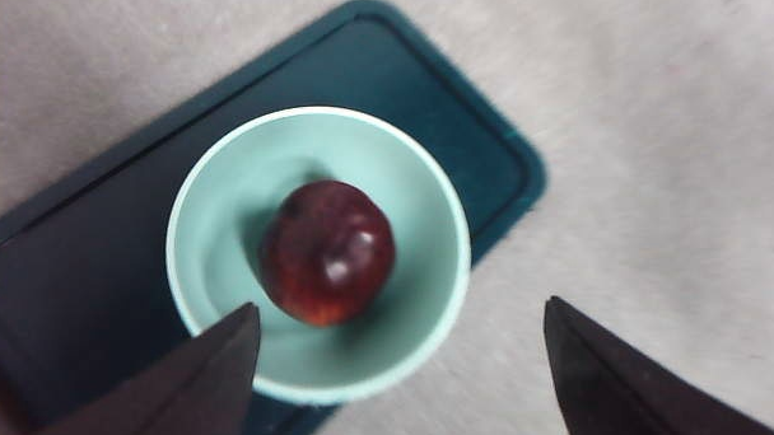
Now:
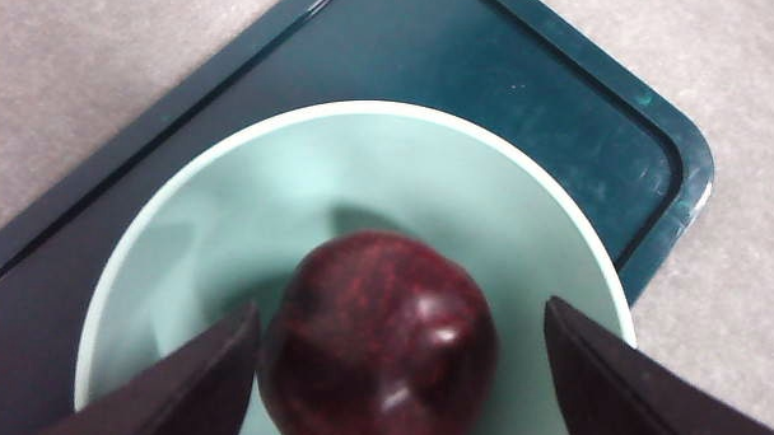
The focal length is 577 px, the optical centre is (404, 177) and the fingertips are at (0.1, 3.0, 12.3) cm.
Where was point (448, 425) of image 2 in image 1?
[362, 288]
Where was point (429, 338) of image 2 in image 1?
[357, 235]
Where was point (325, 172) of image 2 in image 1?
[307, 146]
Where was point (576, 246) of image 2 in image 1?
[445, 202]
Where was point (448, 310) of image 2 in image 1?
[370, 224]
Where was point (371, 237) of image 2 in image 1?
[331, 182]
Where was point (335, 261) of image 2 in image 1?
[310, 191]
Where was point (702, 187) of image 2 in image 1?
[539, 192]
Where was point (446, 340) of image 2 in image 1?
[366, 238]
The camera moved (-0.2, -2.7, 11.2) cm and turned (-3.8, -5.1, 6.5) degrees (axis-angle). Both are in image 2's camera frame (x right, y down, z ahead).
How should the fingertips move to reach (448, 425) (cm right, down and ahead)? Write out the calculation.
In image 1: (362, 288)
Lens distortion: small
Corrected for the turn = (362, 288) rotated by (3.8, 5.1, -6.5) degrees = (424, 250)
Shift in y = 250 - 425 = -175 px
Pixels from centre = 250 - 177 = 73 px
Depth = (focal length * move down - pixels from centre * move ahead) / shift = (577 * (-2.7) - 73 * 11.2) / (-175) = (-1557.9 - 817.6) / (-175) = -2375.5 / (-175) = 13.6 cm
Right of the camera = (x - centre x) * depth / focal length = (448 - 404) * 13.6 / 577 = 1.0 cm
Down from the camera = (y - centre y) * depth / focal length = (425 - 177) * 13.6 / 577 = 5.8 cm
From the fingertips = (right, down, depth) - fingertips = (1.0, 5.8, 13.6) - (0.1, 3.0, 12.3) = (0.9, 2.8, 1.3) cm
Between the fingers? no
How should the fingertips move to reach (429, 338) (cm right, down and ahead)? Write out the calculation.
In image 1: (357, 235)
Lens distortion: small
Corrected for the turn = (357, 235) rotated by (3.8, 5.1, -6.5) degrees = (413, 198)
Shift in y = 198 - 338 = -140 px
Pixels from centre = 198 - 177 = 21 px
Depth = (focal length * move down - pixels from centre * move ahead) / shift = (577 * (-2.7) - 21 * 11.2) / (-140) = (-1557.9 - 235.2) / (-140) = -1793.1 / (-140) = 12.8 cm
Right of the camera = (x - centre x) * depth / focal length = (429 - 404) * 12.8 / 577 = 0.6 cm
Down from the camera = (y - centre y) * depth / focal length = (338 - 177) * 12.8 / 577 = 3.6 cm
From the fingertips = (right, down, depth) - fingertips = (0.6, 3.6, 12.8) - (0.1, 3.0, 12.3) = (0.5, 0.6, 0.5) cm
Between the fingers? yes
